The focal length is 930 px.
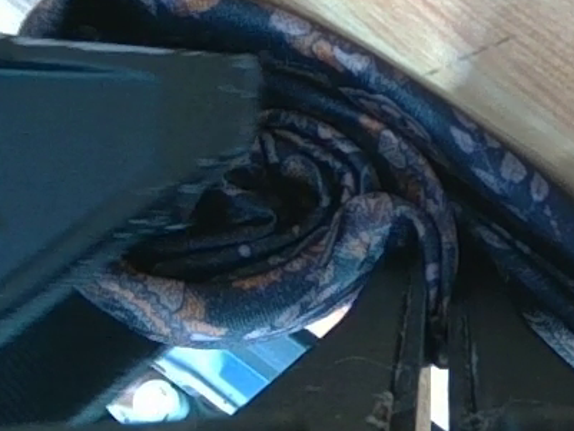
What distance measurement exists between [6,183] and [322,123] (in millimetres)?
40

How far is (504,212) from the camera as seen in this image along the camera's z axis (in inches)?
4.72

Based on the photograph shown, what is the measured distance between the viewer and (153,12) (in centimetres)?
13.5

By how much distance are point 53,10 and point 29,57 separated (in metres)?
0.024

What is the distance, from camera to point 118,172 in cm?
11.4

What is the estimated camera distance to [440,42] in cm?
10.4

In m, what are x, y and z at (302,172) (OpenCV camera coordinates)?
(0.003, -0.006, 0.129)

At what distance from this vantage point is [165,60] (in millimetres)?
118

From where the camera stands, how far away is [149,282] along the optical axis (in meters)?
0.135

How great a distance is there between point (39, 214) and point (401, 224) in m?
0.046

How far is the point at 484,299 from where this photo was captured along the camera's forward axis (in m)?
0.113

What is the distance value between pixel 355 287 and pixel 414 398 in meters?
0.045

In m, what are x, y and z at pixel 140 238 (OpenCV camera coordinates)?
(-0.018, 0.003, 0.124)

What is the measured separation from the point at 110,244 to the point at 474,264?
0.048 metres

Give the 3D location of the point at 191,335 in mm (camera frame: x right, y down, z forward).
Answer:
(-13, 17, 138)

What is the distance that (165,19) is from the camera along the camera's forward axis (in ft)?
0.441

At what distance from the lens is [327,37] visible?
0.120m
